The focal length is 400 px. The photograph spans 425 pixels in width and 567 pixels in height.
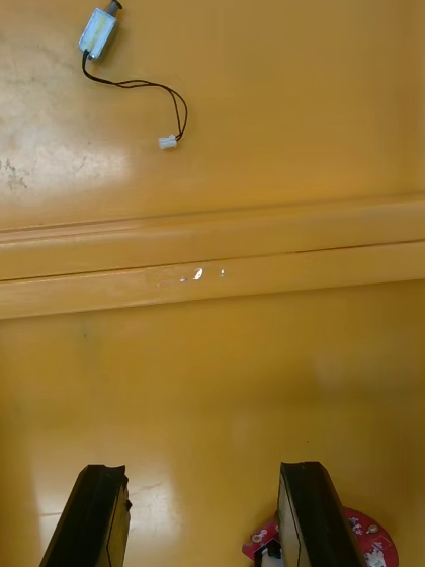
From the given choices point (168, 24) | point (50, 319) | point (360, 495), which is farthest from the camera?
point (360, 495)

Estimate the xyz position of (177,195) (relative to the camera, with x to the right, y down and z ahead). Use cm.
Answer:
(-1.9, -4.7, 21.3)

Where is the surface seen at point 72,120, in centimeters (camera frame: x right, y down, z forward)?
(-7.3, -8.4, 20.5)

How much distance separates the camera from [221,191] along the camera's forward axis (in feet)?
0.700

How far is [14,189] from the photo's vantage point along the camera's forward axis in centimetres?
21.0

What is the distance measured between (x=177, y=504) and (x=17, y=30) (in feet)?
0.911

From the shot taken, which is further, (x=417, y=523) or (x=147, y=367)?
(x=417, y=523)

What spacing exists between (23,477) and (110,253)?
17.3cm

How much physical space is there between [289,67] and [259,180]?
59mm

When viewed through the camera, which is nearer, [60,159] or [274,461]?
[60,159]

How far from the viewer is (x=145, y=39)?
0.200m

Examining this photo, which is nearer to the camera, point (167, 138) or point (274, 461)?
point (167, 138)

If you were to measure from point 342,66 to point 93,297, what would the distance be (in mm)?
171

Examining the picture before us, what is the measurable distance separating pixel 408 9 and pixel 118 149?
0.536 feet

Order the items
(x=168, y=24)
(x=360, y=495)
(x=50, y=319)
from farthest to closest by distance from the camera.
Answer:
1. (x=360, y=495)
2. (x=50, y=319)
3. (x=168, y=24)

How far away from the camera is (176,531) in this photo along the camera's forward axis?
24.6 cm

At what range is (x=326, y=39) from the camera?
0.203 meters

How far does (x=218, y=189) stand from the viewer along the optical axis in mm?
213

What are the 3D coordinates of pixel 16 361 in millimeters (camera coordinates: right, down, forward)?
(-112, 45, 225)

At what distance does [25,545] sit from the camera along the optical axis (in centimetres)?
24.5

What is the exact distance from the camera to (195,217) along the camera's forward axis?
212 mm

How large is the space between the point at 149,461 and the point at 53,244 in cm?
15.1

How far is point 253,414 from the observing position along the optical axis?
235 millimetres
